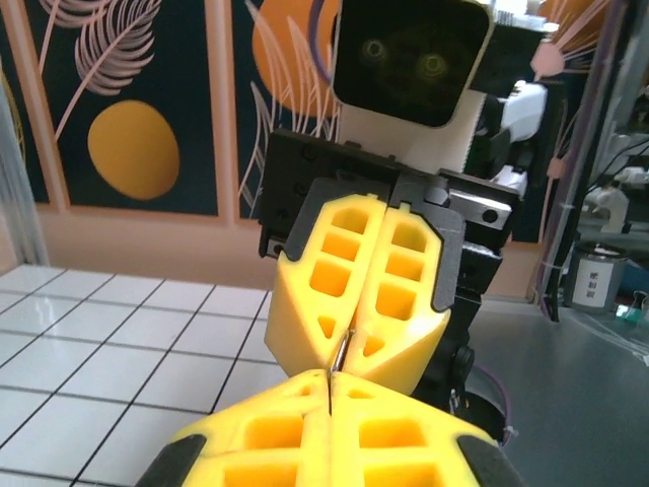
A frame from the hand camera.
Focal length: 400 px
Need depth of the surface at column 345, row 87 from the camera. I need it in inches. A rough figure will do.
5 in
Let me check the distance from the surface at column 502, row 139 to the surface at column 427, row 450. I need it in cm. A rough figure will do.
27 cm
